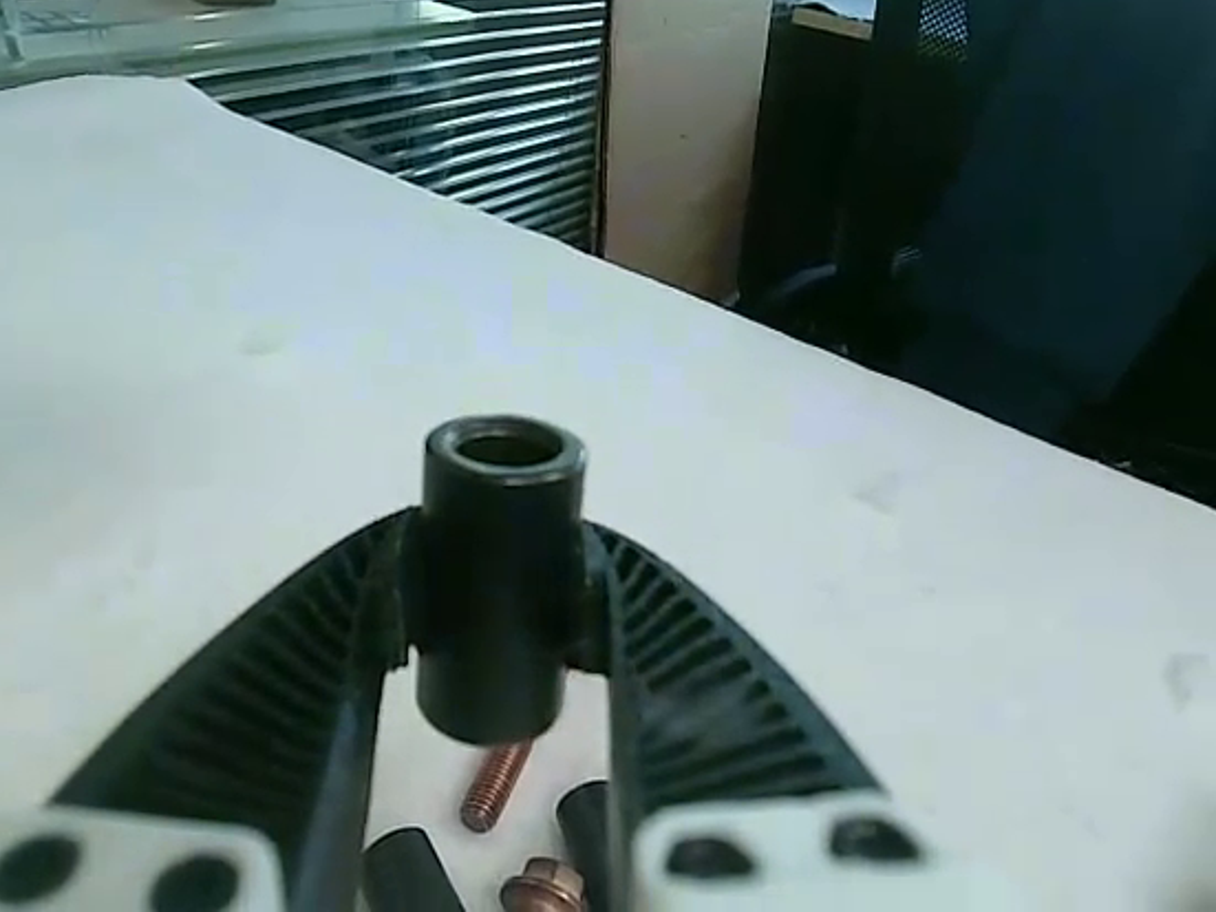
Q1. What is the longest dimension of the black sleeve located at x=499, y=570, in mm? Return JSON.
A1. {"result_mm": 42}

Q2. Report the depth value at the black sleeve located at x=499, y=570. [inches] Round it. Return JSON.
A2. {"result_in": 5}

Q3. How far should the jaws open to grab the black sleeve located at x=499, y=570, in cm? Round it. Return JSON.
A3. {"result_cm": 2}

